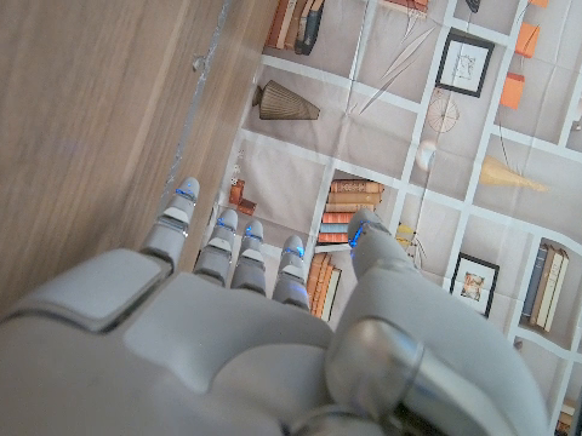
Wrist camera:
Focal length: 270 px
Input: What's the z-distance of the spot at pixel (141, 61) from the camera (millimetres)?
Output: 165 mm
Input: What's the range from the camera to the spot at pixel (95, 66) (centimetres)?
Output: 12.8 cm
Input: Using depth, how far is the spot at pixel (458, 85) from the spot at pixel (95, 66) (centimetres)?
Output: 66.6 cm
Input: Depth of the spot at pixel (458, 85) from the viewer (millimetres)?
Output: 597 mm
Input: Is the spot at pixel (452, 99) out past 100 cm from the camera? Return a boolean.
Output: false
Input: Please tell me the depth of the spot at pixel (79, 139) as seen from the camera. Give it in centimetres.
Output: 13.1 cm
